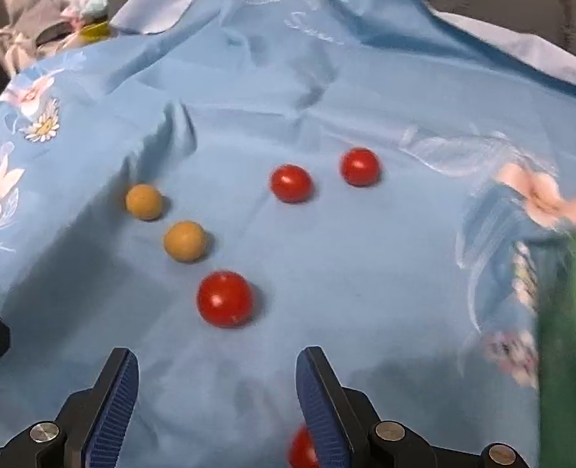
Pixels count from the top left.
estimated 3D distance, point [421, 379] to point [492, 113]	314 millimeters.
point [492, 113] depth (from camera)	374 millimeters.
distance camera to point [421, 379]	190 millimeters.
